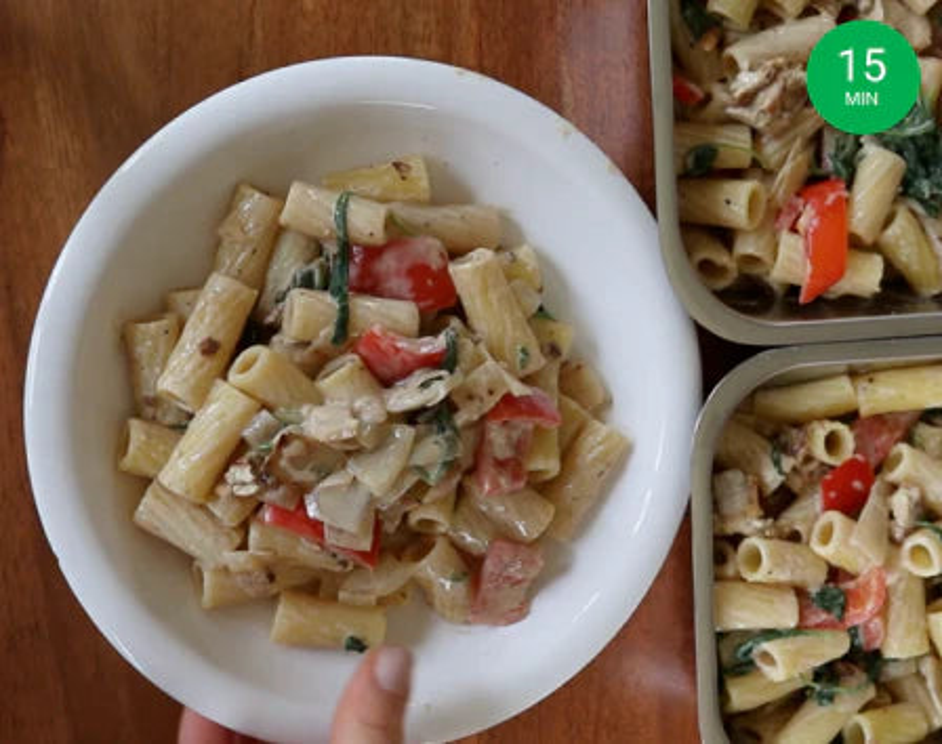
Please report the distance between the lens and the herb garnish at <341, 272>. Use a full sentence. Relative to the camera, the herb garnish at <341, 272> sits at a depth of 56.4 cm.
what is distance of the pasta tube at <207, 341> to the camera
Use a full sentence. Measured from the camera, the pasta tube at <207, 341> is 55.4 cm away.
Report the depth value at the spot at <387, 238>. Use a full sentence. From the lens, the spot at <387, 238> is about 56.5 cm away.
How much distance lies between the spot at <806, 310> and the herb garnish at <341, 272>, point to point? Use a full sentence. The distance of the spot at <806, 310> from the herb garnish at <341, 272> is about 16.1 cm.
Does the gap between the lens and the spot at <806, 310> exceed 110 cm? no
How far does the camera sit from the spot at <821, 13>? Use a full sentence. Seen from the camera, the spot at <821, 13> lies at a depth of 58.9 cm.
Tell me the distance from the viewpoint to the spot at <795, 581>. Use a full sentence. From the lens, the spot at <795, 581> is about 59.4 cm away.
